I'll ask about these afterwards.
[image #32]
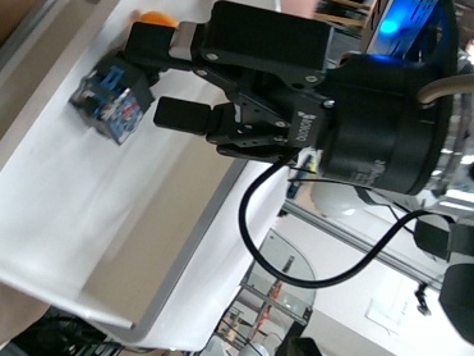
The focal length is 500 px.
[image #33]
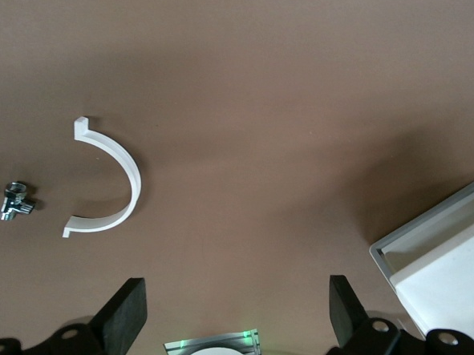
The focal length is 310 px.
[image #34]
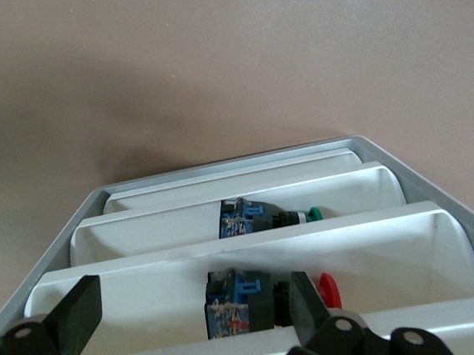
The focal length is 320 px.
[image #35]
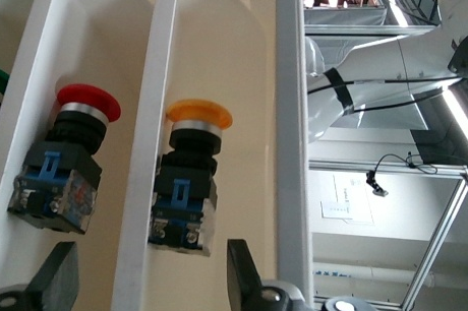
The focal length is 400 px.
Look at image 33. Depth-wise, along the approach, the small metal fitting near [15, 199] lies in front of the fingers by 11 inches.
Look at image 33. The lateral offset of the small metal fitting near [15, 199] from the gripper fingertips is 13 inches to the left.
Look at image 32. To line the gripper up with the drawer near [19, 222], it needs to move 4 inches to the left.
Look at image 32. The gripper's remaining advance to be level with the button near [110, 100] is 6 inches.
